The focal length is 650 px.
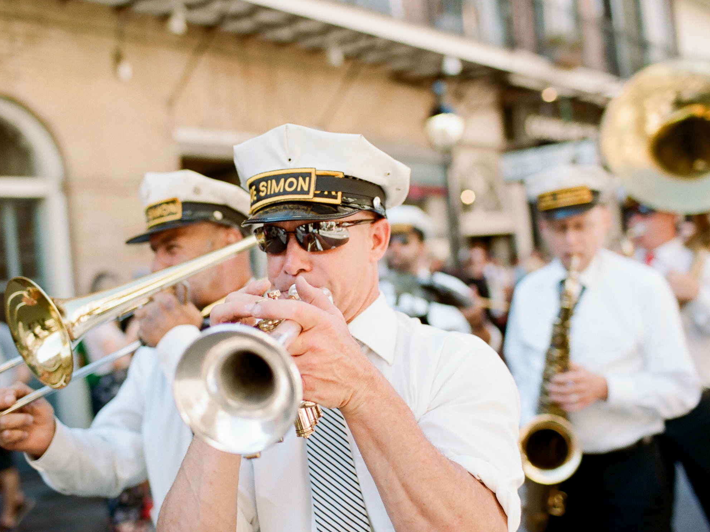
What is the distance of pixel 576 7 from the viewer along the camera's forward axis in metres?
15.6

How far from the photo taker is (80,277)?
7057 millimetres

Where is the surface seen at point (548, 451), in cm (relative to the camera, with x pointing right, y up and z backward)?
(95, -91, -324)

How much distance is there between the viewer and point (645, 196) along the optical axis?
424cm

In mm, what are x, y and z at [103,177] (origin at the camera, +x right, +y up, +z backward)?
(-2835, 991, -7295)

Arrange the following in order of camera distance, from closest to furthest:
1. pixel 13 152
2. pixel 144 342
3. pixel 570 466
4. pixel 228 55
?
pixel 144 342
pixel 570 466
pixel 13 152
pixel 228 55

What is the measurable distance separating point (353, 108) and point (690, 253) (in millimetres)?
6870

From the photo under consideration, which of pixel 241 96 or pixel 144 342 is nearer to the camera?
pixel 144 342

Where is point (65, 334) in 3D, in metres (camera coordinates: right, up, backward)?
(-0.86, -0.20, -1.92)

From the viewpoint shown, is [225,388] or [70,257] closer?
[225,388]

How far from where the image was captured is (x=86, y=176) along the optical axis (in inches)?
282

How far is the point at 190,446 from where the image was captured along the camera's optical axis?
160 centimetres

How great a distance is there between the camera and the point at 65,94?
7.04m

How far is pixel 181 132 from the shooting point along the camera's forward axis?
8.08m

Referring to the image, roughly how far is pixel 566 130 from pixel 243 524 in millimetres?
15052

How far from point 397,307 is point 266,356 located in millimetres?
3194

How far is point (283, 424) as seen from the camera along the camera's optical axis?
3.81ft

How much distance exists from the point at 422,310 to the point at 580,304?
1.24 m

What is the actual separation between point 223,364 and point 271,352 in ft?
0.59

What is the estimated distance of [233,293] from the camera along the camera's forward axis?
141 cm

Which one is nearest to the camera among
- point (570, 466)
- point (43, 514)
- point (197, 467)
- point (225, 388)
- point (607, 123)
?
point (225, 388)

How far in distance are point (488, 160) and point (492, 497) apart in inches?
491

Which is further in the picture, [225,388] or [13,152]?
[13,152]
